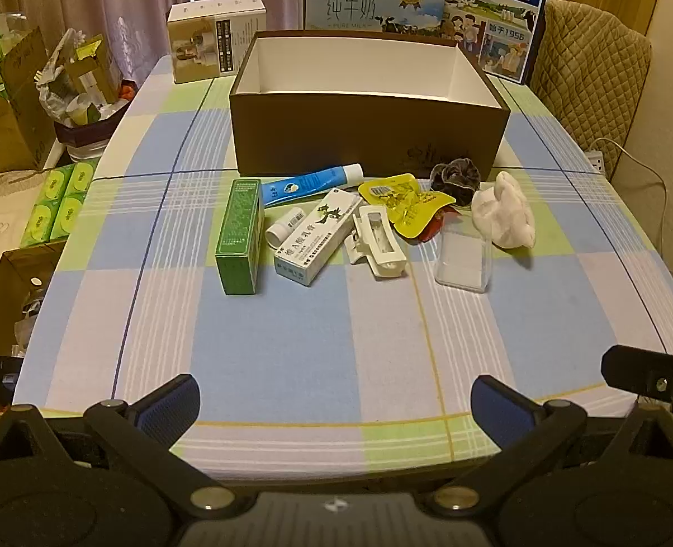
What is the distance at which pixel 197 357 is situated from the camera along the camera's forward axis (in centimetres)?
36.2

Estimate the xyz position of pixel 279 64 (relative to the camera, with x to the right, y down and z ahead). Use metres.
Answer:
(-0.096, -0.355, 0.645)

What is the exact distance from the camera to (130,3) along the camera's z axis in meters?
1.308

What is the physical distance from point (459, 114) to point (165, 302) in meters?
0.398

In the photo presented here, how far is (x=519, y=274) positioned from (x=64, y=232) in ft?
2.614

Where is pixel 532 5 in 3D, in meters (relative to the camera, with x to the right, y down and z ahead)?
(0.389, -0.534, 0.640)

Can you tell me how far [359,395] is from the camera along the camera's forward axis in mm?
348

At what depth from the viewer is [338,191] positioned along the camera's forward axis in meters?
0.482

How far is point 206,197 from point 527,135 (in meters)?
0.536

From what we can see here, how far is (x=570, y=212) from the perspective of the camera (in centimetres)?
52.1

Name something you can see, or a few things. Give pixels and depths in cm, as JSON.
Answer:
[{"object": "empty brown box", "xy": [369, 132], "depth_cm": 48.9}]

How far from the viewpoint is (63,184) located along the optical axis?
79.8 centimetres

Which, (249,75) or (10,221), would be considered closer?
(249,75)

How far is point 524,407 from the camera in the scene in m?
0.101

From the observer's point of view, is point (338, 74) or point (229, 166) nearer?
point (229, 166)

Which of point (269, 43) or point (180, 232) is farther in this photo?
point (269, 43)

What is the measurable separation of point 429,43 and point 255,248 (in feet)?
1.577

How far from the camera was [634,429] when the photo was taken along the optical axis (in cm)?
6.8
